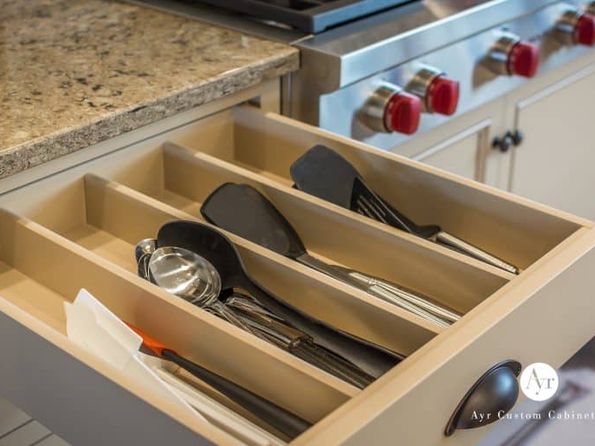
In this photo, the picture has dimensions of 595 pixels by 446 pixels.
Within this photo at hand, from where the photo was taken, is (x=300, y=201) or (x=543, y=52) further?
(x=543, y=52)

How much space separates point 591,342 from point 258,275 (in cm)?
123

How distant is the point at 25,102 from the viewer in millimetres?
954

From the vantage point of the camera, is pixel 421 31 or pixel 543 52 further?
pixel 543 52

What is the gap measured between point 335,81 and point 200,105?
164 millimetres

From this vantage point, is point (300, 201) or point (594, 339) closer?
point (300, 201)

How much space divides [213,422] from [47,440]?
0.39 m

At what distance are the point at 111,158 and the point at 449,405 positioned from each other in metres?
0.49

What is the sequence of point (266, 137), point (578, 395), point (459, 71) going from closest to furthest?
point (266, 137)
point (459, 71)
point (578, 395)

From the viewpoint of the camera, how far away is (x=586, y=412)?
65.4 inches

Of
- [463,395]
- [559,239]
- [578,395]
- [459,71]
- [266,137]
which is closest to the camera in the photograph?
[463,395]

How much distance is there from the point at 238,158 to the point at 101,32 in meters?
0.25

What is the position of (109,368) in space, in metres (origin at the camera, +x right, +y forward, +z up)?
(-0.13, 0.63, -0.10)

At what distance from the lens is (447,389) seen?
2.15 ft

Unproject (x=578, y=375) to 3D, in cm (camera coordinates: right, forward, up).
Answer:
(54, 177, -30)

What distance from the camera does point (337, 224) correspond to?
905 mm

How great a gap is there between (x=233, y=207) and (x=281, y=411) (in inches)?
12.1

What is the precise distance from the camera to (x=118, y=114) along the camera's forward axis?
0.93m

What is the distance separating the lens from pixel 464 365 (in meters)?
0.67

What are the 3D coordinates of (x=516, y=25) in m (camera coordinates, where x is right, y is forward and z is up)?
(0.33, 1.37, 0.30)

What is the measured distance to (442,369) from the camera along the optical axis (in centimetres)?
64

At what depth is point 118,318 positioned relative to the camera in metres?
0.77

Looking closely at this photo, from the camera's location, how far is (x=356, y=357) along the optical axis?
28.8 inches
